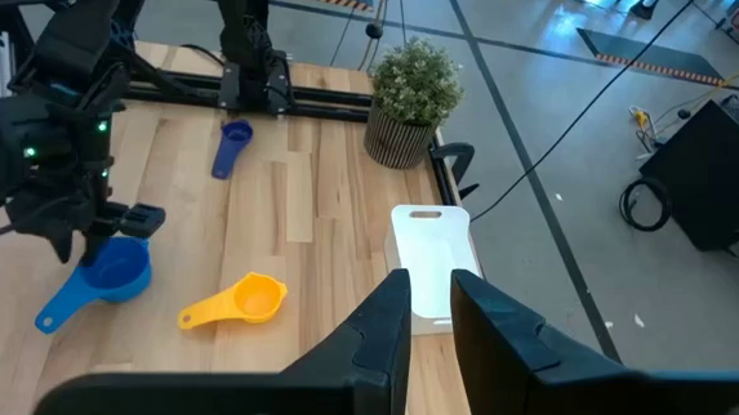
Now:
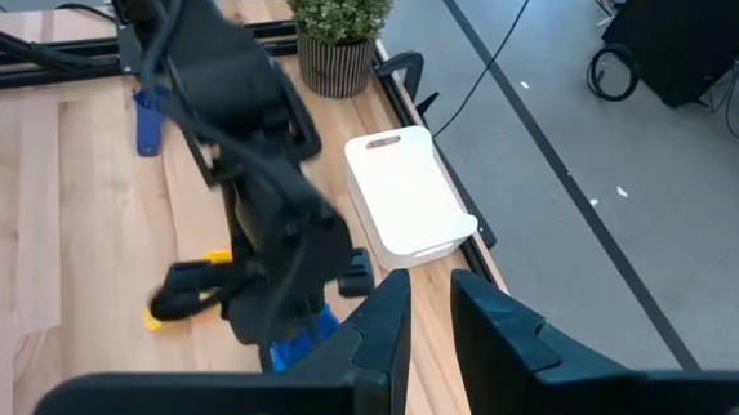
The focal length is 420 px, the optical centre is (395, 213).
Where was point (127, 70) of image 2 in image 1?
[222, 105]
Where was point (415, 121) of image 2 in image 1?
[457, 203]
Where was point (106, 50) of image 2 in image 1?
[210, 86]
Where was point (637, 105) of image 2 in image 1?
[666, 240]
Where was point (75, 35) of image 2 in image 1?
[189, 69]
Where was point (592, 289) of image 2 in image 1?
hidden
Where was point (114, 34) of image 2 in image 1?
[220, 74]
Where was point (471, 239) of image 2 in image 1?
hidden
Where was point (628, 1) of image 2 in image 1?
[668, 143]
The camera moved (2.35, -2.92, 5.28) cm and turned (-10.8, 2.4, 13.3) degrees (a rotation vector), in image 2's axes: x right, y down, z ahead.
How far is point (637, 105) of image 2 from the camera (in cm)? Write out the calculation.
Match in image 1: (666, 240)
Lens distortion: small
Corrected for the turn = (666, 240) rotated by (10.8, -2.4, -13.3) degrees = (637, 101)
Parallax in y = 101 − 105 = -4 px, too small to triangulate
Depth by eye ≈ 225.6 cm
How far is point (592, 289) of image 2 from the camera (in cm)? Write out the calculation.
Match in image 1: hidden, so can't triangulate
Depth by eye ≈ 164.3 cm
